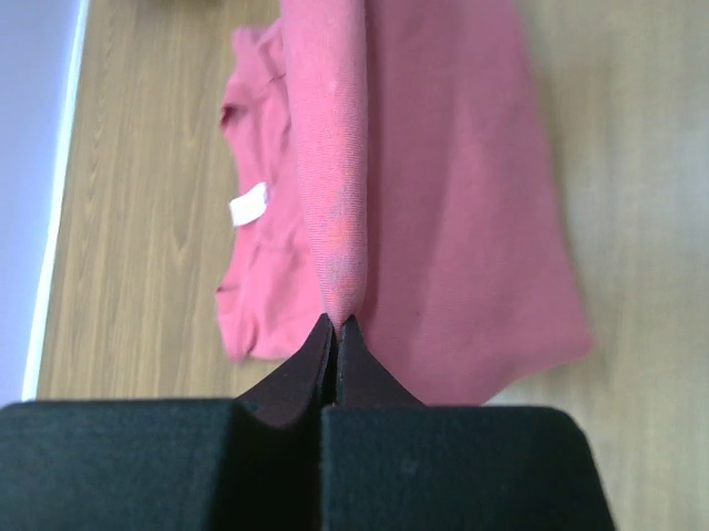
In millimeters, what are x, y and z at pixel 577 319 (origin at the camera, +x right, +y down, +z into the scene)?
(119, 26, 233)

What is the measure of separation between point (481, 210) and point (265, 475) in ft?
0.704

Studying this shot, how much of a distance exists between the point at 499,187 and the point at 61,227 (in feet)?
1.738

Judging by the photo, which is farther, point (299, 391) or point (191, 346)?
point (191, 346)

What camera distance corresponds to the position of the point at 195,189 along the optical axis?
1.349 feet

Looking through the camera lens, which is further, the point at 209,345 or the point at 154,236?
the point at 154,236

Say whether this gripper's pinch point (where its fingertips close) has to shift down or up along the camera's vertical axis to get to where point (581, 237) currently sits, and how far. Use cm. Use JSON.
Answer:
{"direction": "up", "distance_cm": 3.8}

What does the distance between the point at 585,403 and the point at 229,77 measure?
37.1 cm

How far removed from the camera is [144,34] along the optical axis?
48.3cm

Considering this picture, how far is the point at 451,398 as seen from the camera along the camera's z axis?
0.708 feet

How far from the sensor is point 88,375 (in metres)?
0.468

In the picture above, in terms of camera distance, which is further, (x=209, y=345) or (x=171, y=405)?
(x=209, y=345)

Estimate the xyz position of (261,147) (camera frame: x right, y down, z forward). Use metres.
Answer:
(-0.081, -0.104, 0.367)

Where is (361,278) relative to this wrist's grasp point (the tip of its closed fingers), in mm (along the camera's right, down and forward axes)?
(8, -16, 1)

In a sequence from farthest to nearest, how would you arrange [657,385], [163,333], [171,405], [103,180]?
[103,180] > [163,333] > [657,385] > [171,405]

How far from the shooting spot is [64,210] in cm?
53.0

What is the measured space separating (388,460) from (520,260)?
22.6 cm

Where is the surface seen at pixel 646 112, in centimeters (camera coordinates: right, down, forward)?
(15.8, -8.7, 23.4)

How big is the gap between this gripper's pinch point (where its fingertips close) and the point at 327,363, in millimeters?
48

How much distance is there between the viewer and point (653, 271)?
0.739 feet

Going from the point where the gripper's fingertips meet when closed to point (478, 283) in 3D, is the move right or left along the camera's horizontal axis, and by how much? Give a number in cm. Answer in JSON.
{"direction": "right", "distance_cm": 7.1}

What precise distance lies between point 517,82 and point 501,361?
0.539ft

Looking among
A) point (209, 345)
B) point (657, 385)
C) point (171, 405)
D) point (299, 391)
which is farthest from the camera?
point (209, 345)

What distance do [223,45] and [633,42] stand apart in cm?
34.4

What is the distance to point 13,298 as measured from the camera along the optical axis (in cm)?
52.7

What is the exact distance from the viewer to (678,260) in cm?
22.0

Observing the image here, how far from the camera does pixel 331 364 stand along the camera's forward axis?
103 mm
